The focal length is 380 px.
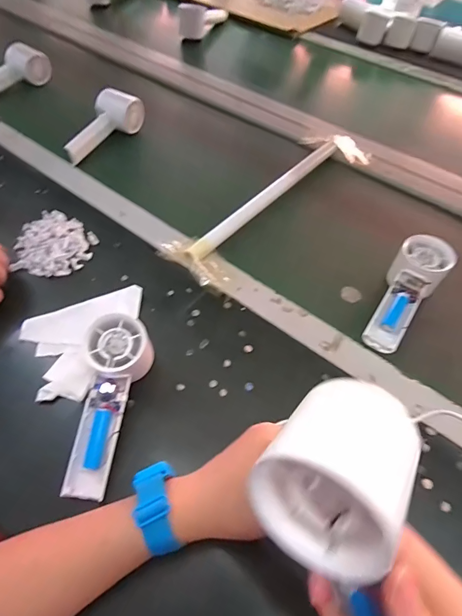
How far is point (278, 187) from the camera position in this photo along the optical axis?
539mm

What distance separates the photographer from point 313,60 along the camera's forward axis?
3.952 feet

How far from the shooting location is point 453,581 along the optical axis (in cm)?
16.2

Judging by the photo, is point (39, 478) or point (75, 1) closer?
point (39, 478)

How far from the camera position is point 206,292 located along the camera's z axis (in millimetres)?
447

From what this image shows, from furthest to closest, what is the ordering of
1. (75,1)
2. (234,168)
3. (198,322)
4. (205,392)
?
(75,1), (234,168), (198,322), (205,392)

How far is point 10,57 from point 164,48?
0.71m

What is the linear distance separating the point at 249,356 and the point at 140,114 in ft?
1.59

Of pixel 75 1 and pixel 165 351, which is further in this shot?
pixel 75 1

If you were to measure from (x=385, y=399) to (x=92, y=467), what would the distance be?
260 mm

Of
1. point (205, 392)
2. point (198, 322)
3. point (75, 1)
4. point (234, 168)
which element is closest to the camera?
point (205, 392)

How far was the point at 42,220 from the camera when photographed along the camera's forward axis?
1.617 ft

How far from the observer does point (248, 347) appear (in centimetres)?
40.8

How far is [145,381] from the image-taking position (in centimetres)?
38.2

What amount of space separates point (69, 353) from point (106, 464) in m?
0.12

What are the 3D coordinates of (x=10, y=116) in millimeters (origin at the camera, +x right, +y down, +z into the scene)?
(-450, -390, 774)

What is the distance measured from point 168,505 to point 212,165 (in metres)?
0.57

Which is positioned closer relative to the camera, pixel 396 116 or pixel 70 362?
pixel 70 362

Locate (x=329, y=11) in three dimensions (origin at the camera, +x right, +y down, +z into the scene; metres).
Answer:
(0.265, -0.795, 1.015)

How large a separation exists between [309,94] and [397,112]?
0.32 m

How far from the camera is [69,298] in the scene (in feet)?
1.45

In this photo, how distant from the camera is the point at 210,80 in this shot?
916mm

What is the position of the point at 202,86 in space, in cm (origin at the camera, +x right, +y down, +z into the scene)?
(-6.7, -52.2, 89.0)
